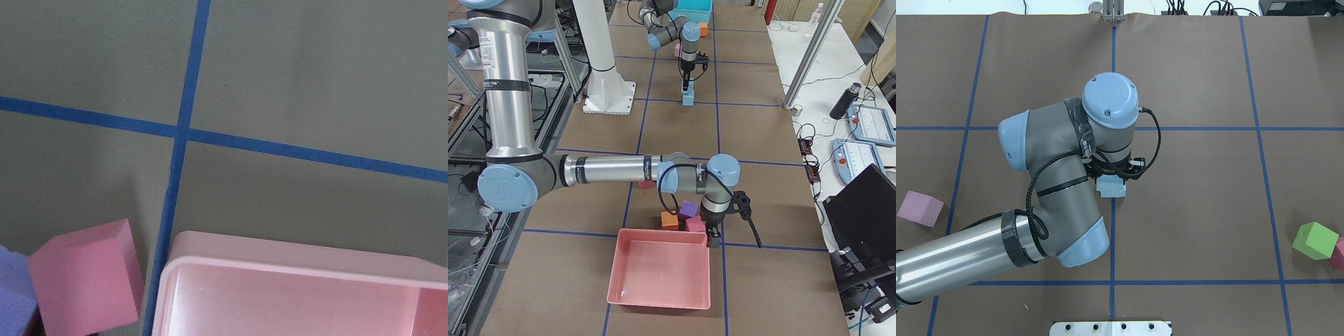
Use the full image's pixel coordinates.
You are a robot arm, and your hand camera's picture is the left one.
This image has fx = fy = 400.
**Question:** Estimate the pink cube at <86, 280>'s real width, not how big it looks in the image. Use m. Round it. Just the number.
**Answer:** 0.07

